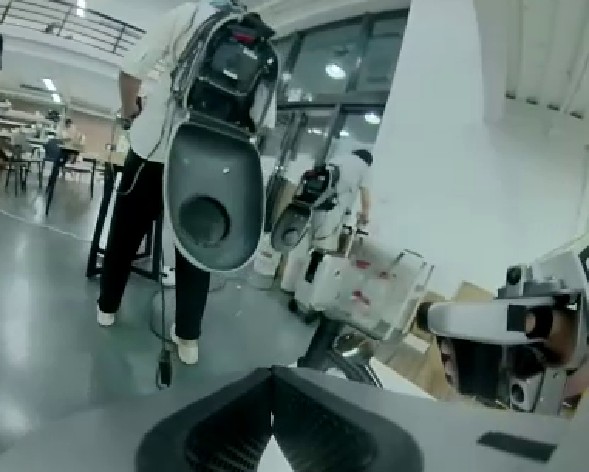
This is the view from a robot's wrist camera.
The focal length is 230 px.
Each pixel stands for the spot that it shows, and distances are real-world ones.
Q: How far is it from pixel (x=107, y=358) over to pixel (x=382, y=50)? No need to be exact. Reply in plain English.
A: About 4.8 m apart.
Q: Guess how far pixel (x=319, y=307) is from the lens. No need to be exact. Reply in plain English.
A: I'd say 1.7 m.
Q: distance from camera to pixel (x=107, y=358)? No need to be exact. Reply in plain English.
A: Pixel (x=107, y=358) sits about 0.7 m away.
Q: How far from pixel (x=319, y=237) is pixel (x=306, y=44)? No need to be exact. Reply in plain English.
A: Roughly 4.7 m.
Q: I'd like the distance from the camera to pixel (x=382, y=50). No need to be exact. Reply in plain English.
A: About 3.2 m from the camera.
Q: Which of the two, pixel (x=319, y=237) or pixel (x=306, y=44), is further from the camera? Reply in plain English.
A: Pixel (x=306, y=44) sits farther back.
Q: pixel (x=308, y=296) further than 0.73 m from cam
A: yes
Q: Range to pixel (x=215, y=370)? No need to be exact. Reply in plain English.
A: Close to 0.9 m.
